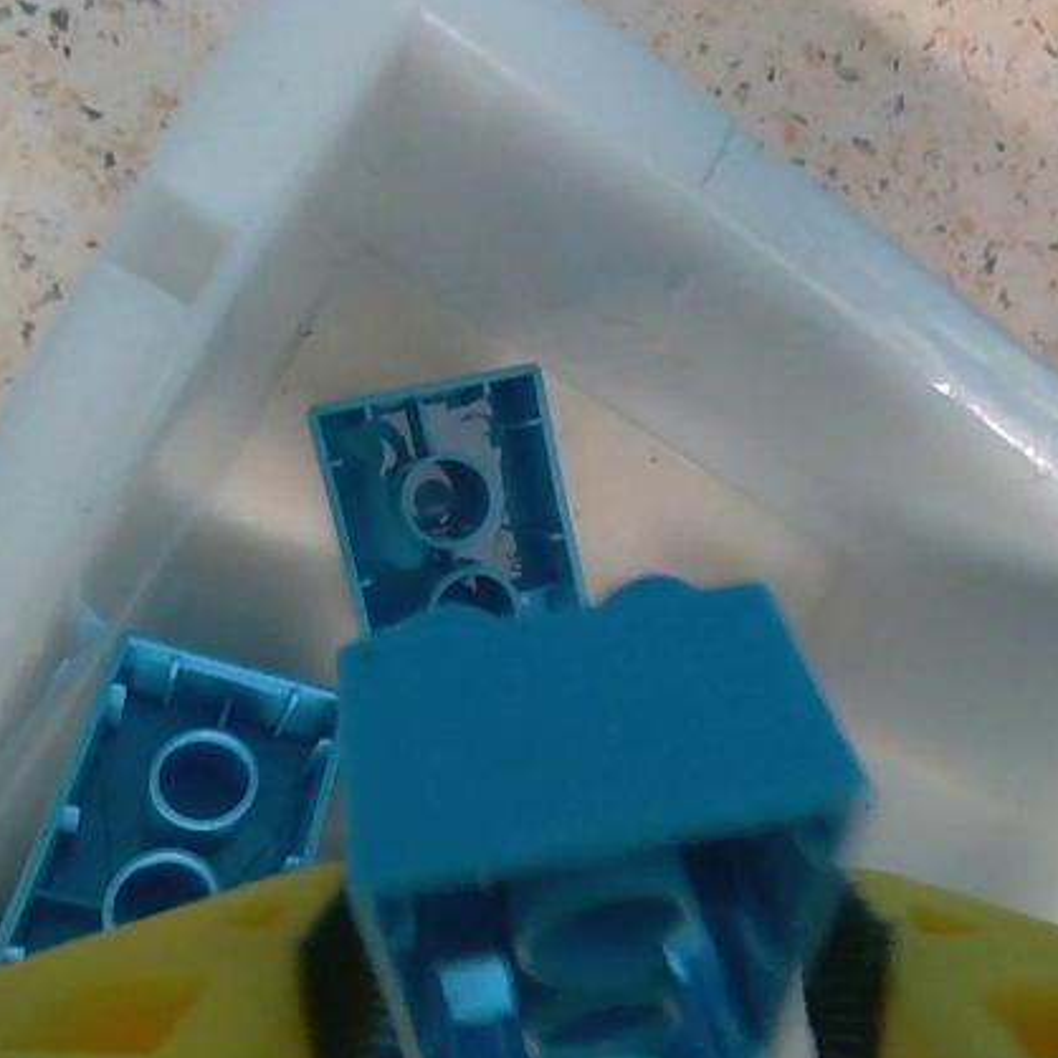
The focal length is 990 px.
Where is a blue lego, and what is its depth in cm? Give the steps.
Position in the image: (439, 469)
Opposite edges: (338, 527), (559, 483)
Size in pixels = √((559 − 338)² + (527 − 483)²) = 225 px
Physical size ≈ 3.0 cm
Distance = focal length × physical size ÷ size in pixels = 990 × 3.0 ÷ 225 = 13.2 cm
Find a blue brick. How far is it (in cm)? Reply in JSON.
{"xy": [196, 785], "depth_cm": 12.6}
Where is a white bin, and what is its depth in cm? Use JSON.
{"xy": [426, 175], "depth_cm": 10.3}
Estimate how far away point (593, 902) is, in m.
0.073
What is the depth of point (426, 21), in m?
0.077
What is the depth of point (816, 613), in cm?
17.6
